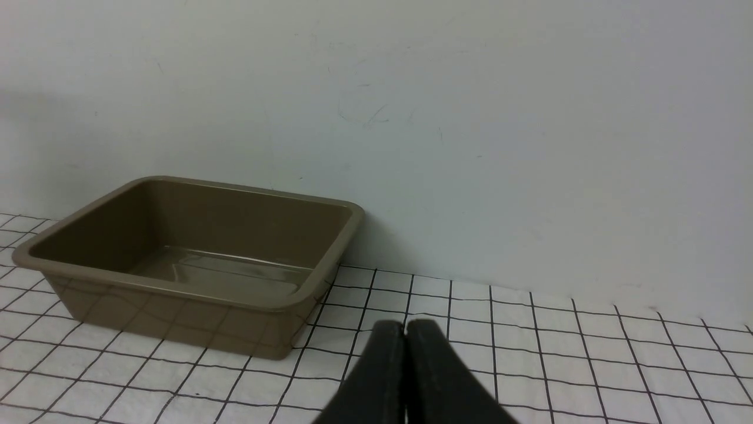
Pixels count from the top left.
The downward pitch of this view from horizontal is 25 deg.
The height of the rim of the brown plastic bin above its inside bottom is 96 millimetres.
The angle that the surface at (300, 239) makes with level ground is 89 deg.
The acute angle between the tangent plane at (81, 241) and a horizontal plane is 85 deg.
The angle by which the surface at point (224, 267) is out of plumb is 90 deg.
